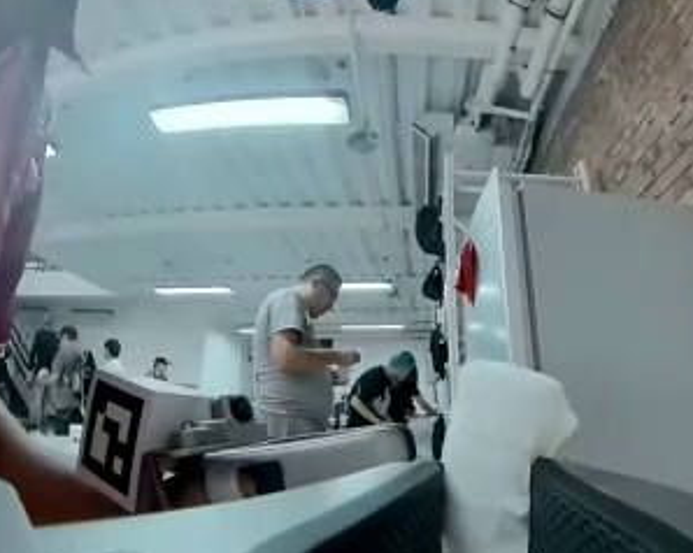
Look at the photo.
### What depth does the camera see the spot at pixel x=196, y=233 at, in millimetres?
4056 millimetres

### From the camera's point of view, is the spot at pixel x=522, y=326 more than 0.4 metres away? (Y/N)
Y

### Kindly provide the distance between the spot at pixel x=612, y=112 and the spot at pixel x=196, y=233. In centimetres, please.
400.9 centimetres

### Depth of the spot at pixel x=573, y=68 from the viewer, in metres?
1.411 metres

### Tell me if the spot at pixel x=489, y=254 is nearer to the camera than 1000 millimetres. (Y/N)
Y

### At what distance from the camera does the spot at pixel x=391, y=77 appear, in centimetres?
205.3 centimetres

